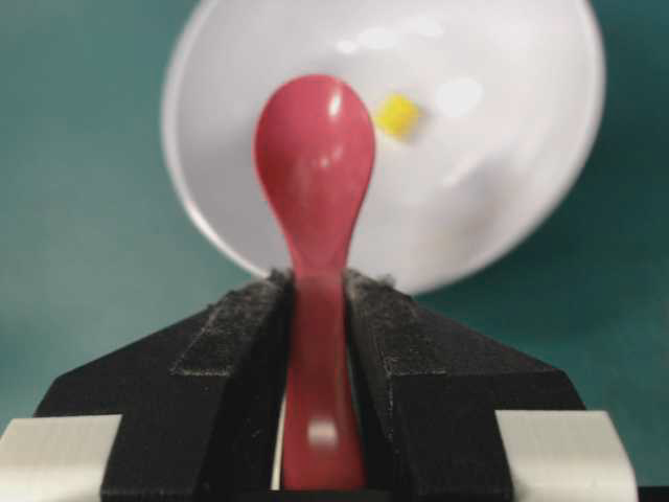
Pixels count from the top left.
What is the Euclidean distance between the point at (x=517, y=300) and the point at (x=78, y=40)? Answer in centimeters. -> 25.6 centimeters or so.
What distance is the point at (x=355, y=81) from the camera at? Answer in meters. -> I'd say 0.297 meters.
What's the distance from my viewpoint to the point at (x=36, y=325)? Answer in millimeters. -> It's about 323 millimeters away.
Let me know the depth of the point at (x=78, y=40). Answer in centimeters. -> I'd estimate 35.2 centimeters.
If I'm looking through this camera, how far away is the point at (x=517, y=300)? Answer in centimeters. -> I'd estimate 27.7 centimeters.
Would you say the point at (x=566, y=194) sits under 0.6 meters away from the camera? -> yes
